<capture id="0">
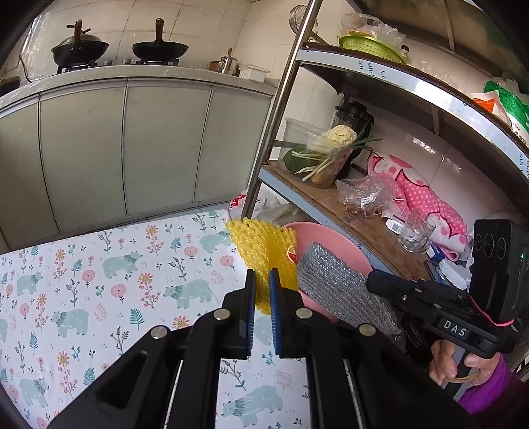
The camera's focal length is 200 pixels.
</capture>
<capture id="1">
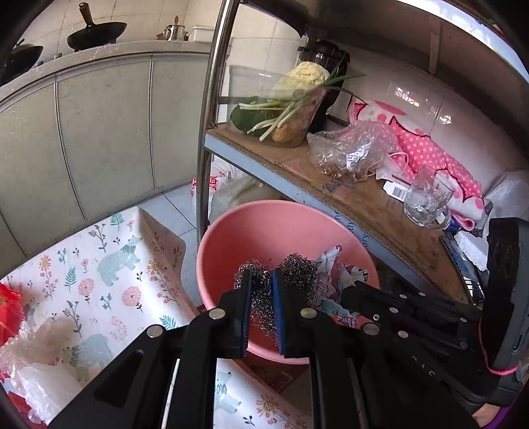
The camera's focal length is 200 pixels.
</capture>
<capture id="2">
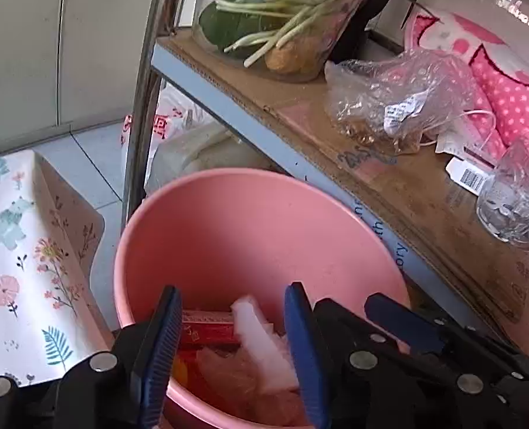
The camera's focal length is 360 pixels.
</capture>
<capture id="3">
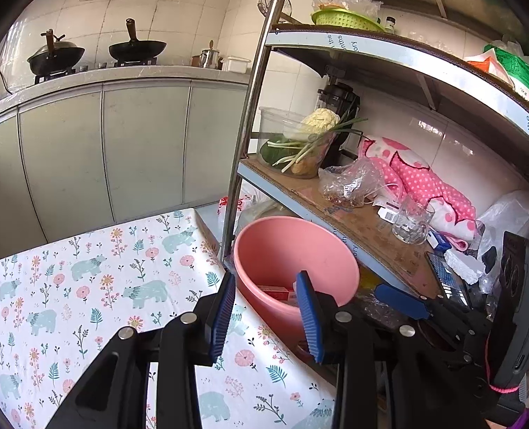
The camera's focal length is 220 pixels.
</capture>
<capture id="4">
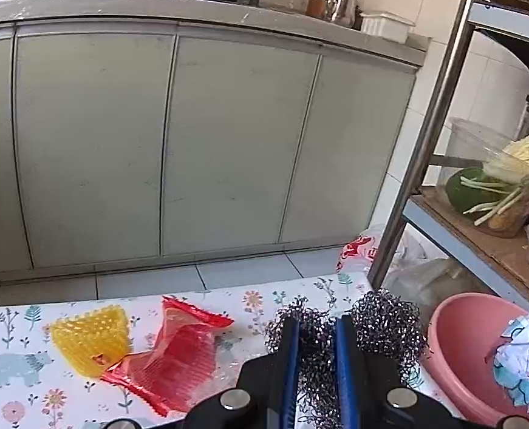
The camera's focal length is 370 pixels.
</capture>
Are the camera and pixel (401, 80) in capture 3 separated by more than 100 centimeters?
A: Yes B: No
B
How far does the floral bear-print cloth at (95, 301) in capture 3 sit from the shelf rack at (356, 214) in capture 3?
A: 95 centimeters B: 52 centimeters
B
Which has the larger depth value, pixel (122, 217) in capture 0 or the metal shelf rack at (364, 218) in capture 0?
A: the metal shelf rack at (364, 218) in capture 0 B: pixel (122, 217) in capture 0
B
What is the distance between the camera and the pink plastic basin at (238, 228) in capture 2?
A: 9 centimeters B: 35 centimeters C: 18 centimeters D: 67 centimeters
B
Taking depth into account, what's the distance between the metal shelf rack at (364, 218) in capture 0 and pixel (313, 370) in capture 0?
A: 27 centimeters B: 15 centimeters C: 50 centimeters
C
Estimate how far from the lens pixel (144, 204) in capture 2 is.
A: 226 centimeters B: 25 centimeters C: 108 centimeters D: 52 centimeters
B
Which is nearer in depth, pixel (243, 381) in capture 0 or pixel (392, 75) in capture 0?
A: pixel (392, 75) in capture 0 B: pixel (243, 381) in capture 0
B
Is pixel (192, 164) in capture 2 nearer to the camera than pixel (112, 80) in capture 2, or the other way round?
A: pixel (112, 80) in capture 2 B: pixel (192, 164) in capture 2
B
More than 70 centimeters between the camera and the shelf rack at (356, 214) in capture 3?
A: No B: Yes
A
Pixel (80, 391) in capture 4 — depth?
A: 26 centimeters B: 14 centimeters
A
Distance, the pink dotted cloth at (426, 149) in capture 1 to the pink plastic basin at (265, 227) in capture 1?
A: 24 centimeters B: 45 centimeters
B
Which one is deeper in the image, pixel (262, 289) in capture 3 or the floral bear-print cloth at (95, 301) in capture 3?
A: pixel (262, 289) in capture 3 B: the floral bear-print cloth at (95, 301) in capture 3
A
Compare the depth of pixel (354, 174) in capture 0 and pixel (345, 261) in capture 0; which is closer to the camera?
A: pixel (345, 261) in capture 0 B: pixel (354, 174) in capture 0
A
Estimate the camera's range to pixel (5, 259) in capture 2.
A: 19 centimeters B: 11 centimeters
A
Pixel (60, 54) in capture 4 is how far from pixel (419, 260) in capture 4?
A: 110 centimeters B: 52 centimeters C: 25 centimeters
A
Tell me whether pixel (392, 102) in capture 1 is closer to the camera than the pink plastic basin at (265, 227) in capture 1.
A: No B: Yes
A
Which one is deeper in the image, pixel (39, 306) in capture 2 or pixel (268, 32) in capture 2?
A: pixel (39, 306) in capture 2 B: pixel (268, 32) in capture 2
B
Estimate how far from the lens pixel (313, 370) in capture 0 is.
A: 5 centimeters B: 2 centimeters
A
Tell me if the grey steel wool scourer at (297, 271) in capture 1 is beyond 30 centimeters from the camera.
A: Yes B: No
B
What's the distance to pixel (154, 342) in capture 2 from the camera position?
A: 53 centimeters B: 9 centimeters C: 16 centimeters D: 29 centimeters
B
